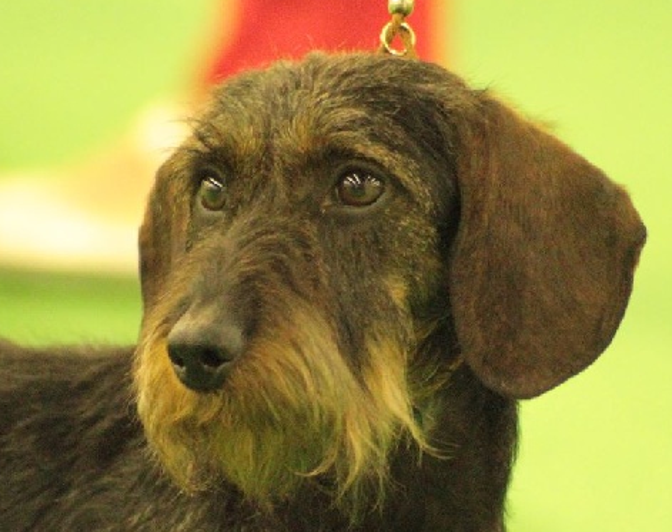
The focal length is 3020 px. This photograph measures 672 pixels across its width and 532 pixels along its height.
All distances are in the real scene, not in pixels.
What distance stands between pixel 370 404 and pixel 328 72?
1.97 ft

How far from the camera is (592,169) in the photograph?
4.44m

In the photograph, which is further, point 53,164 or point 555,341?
point 53,164

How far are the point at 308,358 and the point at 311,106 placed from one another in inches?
21.1

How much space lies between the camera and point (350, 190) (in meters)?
4.24

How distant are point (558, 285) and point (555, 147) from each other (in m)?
0.24

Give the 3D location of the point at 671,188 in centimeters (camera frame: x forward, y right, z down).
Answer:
(1092, 121, -28)

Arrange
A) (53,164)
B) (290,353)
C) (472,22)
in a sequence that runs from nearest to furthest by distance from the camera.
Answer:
1. (290,353)
2. (53,164)
3. (472,22)

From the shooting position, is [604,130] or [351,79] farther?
[604,130]

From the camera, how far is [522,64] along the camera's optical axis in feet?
42.1

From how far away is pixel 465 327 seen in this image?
14.0ft

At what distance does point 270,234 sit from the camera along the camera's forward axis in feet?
13.5

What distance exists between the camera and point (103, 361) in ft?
16.5

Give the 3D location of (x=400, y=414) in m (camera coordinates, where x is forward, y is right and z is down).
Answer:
(4.16, 0.09, 0.20)

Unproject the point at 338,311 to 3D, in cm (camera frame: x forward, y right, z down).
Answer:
(410, 0, 6)

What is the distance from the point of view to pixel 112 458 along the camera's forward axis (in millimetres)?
4829

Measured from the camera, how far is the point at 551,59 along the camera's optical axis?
1304 centimetres

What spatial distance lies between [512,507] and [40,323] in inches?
84.0

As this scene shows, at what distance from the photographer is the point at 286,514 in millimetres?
4419

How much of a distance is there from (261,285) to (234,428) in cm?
19

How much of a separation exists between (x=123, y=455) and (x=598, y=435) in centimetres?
343

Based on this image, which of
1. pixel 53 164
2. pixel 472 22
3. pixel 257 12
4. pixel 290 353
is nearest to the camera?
pixel 290 353

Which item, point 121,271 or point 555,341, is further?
point 121,271
